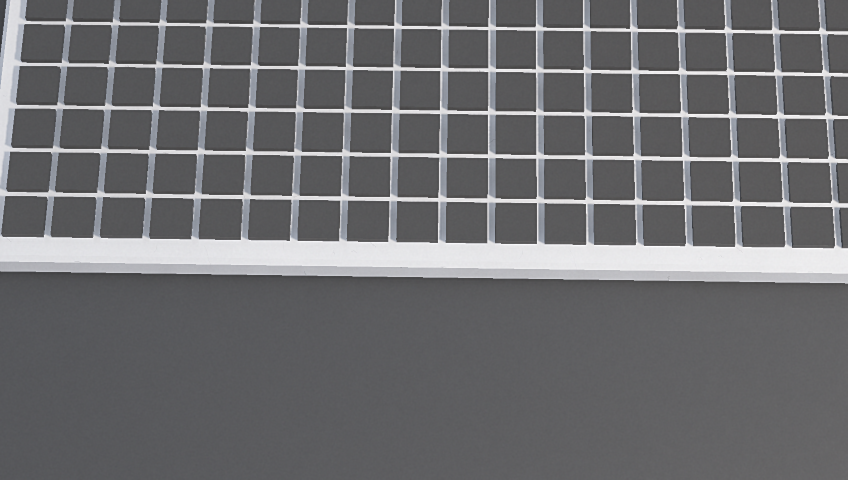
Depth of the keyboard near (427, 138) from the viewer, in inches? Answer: about 30.5 inches
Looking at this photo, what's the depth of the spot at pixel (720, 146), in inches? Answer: about 30.4 inches
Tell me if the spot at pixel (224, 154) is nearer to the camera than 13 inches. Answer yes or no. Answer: no
